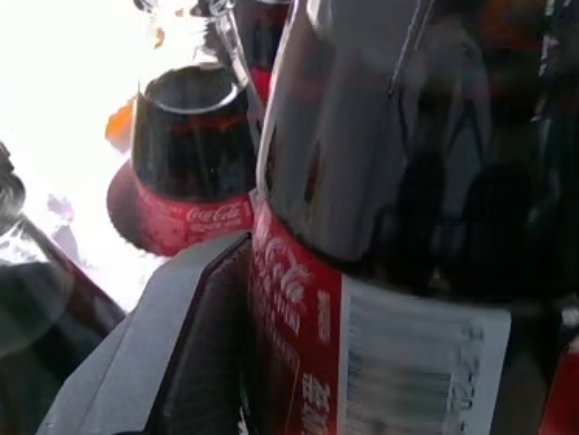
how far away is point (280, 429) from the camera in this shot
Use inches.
3.0 in
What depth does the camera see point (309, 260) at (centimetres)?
6.4 cm
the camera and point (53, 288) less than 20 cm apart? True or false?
true
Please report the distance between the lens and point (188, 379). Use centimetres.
6.8 cm
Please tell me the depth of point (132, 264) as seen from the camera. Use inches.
7.6 in
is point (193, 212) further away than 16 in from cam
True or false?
false
